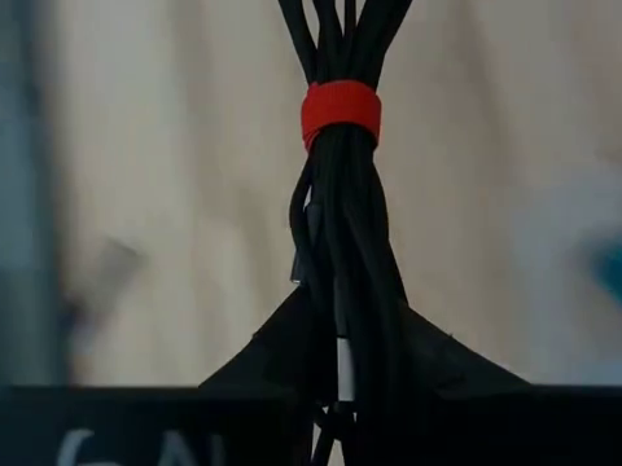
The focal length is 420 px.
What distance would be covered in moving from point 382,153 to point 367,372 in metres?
0.268

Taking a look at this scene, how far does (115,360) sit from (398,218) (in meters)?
0.363

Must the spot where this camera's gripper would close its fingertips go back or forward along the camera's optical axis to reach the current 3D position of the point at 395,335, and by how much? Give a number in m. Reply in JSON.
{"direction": "back", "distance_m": 0.033}

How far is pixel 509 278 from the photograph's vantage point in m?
0.276

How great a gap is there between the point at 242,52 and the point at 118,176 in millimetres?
213

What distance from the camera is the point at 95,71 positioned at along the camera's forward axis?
533 mm

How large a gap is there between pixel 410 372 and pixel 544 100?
0.881 feet

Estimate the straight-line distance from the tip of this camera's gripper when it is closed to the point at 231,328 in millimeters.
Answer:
300

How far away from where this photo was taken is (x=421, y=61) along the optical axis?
316mm

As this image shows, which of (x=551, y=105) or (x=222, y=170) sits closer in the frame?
(x=551, y=105)

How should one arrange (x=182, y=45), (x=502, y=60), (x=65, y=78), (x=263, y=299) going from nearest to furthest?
(x=502, y=60), (x=263, y=299), (x=182, y=45), (x=65, y=78)

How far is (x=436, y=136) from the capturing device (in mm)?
306

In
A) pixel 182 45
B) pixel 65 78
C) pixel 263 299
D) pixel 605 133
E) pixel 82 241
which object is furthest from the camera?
pixel 65 78

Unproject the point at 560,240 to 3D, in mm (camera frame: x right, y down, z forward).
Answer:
(156, 5, 263)

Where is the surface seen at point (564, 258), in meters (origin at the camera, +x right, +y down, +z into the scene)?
(0.158, 0.016, 0.262)

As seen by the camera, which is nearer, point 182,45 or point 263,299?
point 263,299

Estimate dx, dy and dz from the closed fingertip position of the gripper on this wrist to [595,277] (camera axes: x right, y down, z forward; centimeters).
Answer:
(16.3, 0.7, 14.3)

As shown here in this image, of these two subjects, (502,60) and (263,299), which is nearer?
(502,60)

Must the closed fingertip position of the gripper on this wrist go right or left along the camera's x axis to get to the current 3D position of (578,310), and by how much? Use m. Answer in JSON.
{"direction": "right", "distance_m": 0.155}

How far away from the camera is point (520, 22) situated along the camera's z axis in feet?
0.929

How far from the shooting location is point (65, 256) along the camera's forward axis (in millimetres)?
537

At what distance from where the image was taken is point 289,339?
2.92 inches

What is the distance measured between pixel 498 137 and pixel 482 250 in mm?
77

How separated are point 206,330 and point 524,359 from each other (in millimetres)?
275

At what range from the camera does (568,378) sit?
25.6 cm

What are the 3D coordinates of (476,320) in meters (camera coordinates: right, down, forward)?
(0.112, 0.059, 0.285)

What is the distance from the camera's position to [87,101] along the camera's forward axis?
1.762 feet
